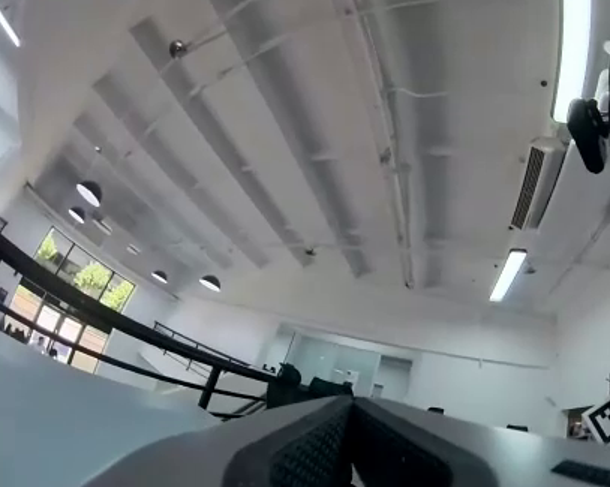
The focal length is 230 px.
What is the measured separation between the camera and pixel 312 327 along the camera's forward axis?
14.802 feet

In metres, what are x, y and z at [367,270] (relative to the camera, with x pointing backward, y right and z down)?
(-4.741, 1.348, 0.562)

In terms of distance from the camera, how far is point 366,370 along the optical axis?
4.961 metres

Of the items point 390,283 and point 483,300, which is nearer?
point 483,300

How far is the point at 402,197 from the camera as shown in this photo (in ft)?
8.384

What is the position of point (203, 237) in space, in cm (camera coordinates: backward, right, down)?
(-580.2, -259.8, -20.4)

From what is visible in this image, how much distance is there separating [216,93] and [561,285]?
5.804 metres

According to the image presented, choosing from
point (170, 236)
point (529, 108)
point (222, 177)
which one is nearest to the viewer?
point (529, 108)

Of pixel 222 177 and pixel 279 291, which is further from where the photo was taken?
pixel 279 291

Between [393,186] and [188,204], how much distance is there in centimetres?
430.2

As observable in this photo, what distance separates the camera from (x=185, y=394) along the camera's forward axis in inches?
93.52

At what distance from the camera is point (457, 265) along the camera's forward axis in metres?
3.210

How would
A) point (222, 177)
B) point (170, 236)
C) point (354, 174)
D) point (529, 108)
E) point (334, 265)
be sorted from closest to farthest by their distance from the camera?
point (529, 108) < point (354, 174) < point (222, 177) < point (334, 265) < point (170, 236)

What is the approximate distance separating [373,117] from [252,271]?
506.5cm

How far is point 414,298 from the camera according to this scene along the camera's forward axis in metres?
3.945

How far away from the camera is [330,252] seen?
191.38 inches

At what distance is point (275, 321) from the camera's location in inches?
204.47

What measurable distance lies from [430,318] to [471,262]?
1.284 m

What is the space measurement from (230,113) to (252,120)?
0.367m

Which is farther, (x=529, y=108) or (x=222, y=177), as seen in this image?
(x=222, y=177)

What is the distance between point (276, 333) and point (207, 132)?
15.392ft

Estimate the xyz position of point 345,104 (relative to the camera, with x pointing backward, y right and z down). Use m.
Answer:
(-2.341, 0.384, -1.532)

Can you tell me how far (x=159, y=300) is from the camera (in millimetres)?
6832
